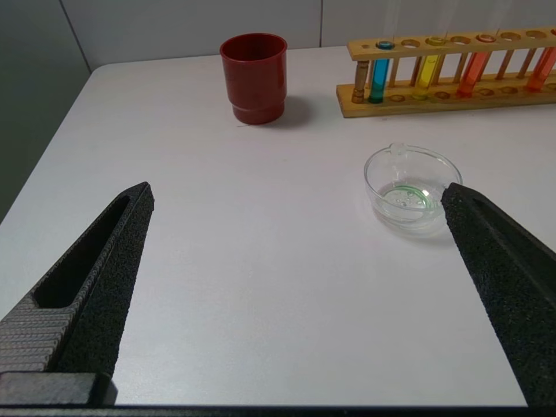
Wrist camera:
Q1. What is the distance between the camera and the spot at (554, 391)? I need it in metres. Reply in plain English.
A1. Relative to the camera, the spot at (554, 391) sits at a depth of 0.075 metres.

Q2. What is the distance between the camera and the dark red cup at (253, 77)? I need it in metres. Reply in plain English.
A2. Relative to the camera, the dark red cup at (253, 77) sits at a depth of 0.435 metres.

Q3. What is the distance between the camera and the spot at (301, 364)? I need it in metres. Reply in plain English.
A3. Relative to the camera, the spot at (301, 364) sits at a depth of 0.279 metres.

